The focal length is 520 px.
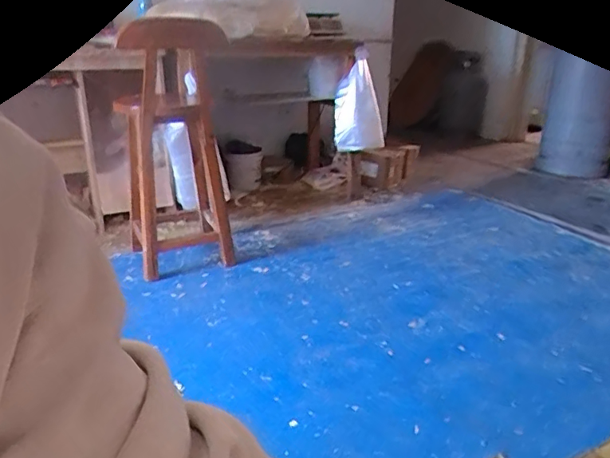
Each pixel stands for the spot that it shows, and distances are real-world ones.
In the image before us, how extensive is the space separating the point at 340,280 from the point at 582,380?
857 millimetres

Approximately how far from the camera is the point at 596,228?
216.6 centimetres

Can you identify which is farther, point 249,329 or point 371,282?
point 371,282

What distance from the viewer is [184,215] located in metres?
2.30

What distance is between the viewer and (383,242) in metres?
2.31

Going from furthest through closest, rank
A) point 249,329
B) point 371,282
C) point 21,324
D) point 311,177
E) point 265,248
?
point 311,177 → point 265,248 → point 371,282 → point 249,329 → point 21,324

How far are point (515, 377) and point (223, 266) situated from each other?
1146 millimetres

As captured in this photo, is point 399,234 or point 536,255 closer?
point 536,255

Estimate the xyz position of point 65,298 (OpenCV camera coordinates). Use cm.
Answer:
(-9.7, 2.8, 21.3)

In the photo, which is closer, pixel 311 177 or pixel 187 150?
pixel 187 150

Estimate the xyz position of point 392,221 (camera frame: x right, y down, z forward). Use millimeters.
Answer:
(433, -37, 2594)

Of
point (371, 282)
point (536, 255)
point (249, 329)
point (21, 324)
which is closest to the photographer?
point (21, 324)

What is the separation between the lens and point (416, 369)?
1.39 metres

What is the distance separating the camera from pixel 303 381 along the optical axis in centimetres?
135.4

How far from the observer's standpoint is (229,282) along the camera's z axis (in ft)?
6.49

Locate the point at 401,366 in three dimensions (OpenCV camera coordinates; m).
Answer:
(0.259, 0.369, 1.408)

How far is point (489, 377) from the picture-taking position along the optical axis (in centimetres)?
134.9

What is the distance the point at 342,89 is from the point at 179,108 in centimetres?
79.0

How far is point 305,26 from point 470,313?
135.8 cm

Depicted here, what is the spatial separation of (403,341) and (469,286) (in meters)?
0.44

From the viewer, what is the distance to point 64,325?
21.0 cm

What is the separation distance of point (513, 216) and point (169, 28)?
1.72m

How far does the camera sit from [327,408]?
1.26 metres
